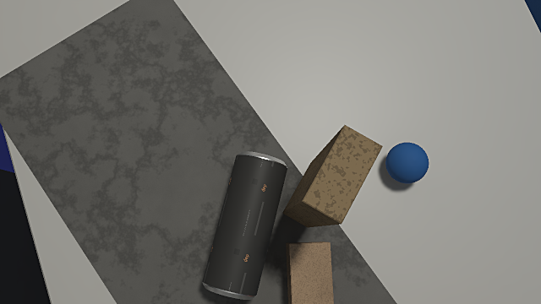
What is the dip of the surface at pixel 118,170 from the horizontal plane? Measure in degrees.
0
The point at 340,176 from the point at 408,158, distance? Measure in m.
0.164
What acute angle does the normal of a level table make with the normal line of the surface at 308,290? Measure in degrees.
0
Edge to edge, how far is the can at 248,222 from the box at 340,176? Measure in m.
0.007
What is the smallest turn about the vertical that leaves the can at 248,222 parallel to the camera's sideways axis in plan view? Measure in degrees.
76
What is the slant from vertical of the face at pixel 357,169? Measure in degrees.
90
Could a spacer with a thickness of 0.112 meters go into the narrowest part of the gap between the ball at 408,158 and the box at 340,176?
no
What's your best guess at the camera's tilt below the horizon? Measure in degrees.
79
